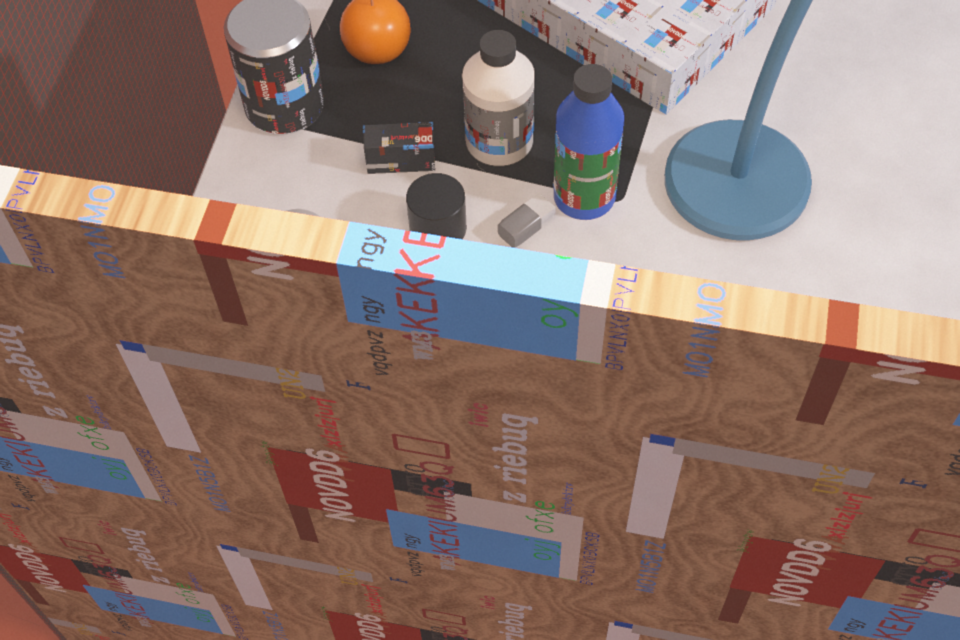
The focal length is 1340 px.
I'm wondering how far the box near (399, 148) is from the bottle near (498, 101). 10.1 centimetres.
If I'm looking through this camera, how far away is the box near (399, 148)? 116.4 centimetres.
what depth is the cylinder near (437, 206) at 111.6 centimetres.
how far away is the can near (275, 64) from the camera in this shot 113.7 centimetres.
